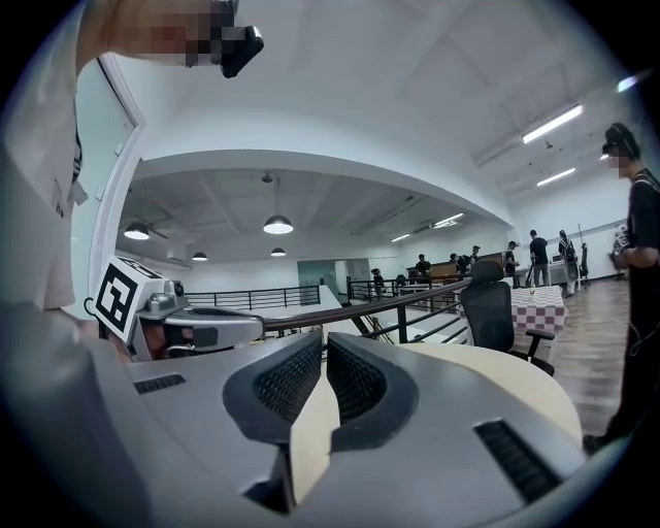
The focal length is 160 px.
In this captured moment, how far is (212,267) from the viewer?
5483 millimetres

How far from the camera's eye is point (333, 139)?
3.795 feet

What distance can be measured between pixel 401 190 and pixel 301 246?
4.124 meters

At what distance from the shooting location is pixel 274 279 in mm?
6181

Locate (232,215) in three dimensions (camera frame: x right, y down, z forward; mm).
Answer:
(-2924, -1393, 4274)

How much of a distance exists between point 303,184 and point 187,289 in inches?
243.99

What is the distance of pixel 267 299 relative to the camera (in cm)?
605.1

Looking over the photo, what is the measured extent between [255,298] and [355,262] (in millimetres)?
4502

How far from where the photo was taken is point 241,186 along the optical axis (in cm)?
311.1

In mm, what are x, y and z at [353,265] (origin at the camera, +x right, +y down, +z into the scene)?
(1113, 229, 6804)

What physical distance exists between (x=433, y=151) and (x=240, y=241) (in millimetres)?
6398

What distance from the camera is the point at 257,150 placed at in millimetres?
931

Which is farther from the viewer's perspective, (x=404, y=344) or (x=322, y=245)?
(x=322, y=245)

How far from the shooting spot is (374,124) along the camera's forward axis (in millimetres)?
1393

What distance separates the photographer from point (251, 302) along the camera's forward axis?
5836 mm

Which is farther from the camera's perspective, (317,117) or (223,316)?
(317,117)

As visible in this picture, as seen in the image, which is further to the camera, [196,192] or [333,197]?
[333,197]
